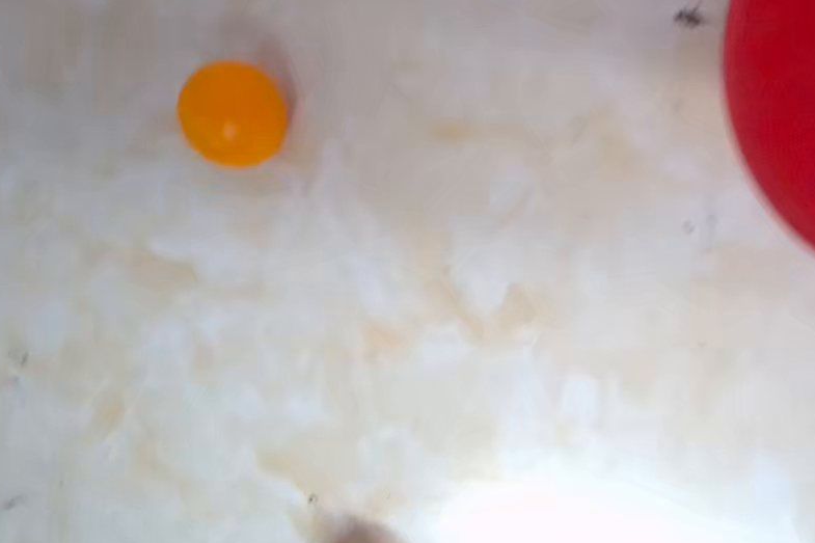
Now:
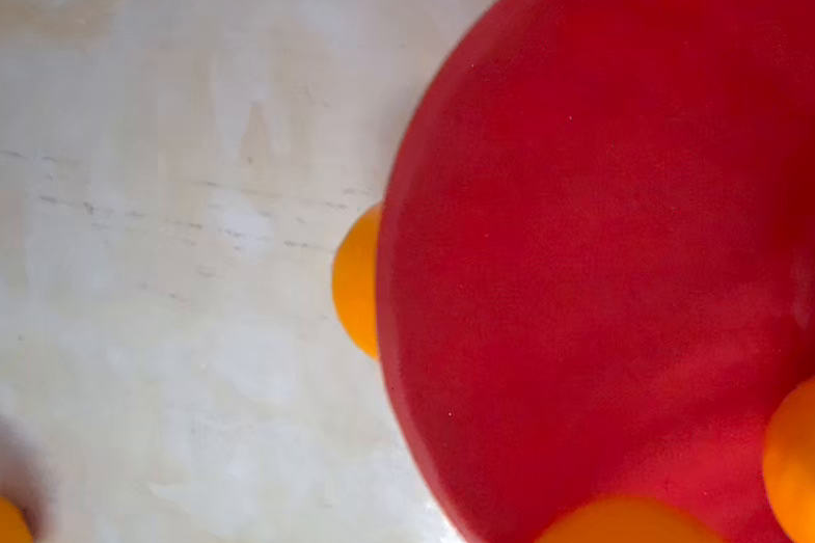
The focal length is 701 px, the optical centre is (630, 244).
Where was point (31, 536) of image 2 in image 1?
[285, 125]
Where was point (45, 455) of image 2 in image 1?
[309, 54]
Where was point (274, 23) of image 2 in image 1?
out of view
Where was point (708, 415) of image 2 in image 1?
out of view
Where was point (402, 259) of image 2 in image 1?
out of view
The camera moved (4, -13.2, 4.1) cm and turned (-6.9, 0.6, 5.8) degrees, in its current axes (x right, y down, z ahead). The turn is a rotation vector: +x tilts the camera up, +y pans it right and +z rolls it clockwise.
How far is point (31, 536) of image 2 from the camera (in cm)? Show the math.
Same point in image 1: (285, 125)
Lens distortion: small, but non-square pixels can throw off triangulation
Estimated depth ~ 19.3 cm
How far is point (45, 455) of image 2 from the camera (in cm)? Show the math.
Same point in image 1: (309, 54)
Lens distortion: small, but non-square pixels can throw off triangulation
Estimated depth ~ 19.1 cm
